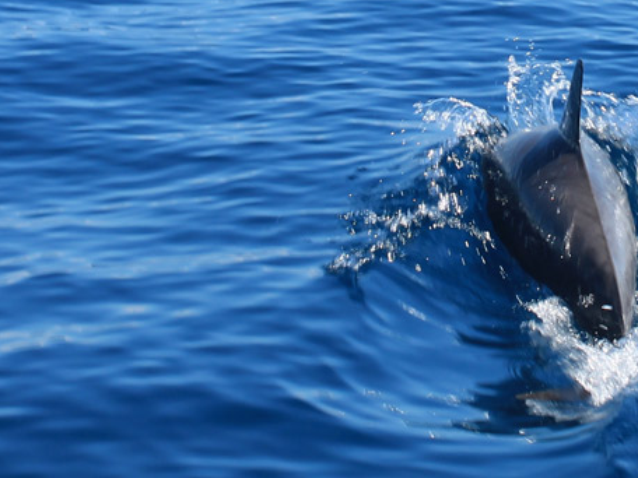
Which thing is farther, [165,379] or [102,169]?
[102,169]

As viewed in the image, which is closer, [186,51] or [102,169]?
[102,169]

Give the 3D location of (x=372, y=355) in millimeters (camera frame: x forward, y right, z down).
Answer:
(7235, 241, 519)

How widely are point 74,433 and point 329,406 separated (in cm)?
101

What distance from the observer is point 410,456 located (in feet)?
20.2

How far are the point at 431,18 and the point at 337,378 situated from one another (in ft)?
25.2

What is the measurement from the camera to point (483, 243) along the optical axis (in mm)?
8817

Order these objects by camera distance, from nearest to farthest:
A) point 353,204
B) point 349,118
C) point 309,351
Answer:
point 309,351 → point 353,204 → point 349,118

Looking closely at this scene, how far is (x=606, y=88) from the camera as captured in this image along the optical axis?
464 inches

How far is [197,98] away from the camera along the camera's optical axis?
11672 millimetres

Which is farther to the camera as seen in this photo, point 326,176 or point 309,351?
point 326,176

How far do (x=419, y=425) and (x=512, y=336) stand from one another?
1327 millimetres

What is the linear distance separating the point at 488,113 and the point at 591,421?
191 inches

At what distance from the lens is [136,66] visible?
12.4m

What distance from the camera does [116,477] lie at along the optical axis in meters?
5.88

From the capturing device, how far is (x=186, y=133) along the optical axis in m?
10.8

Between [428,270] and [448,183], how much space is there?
4.18 ft

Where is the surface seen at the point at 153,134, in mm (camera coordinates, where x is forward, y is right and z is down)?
(10789, -1067, -680)

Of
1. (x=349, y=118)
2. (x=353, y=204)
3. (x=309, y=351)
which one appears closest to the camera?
(x=309, y=351)

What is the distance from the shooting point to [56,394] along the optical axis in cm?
667

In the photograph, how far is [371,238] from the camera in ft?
28.8

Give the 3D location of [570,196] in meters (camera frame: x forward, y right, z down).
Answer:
(8.28, 1.29, -0.22)

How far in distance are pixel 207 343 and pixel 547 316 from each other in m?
1.69
